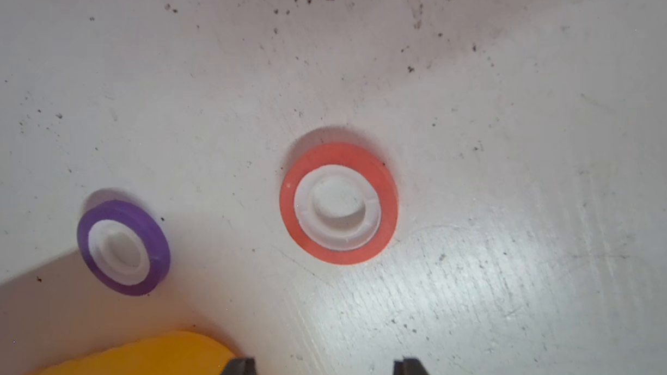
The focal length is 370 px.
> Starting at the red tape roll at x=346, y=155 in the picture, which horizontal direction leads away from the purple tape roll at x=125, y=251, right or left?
right
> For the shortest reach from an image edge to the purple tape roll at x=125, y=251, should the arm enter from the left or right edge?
left
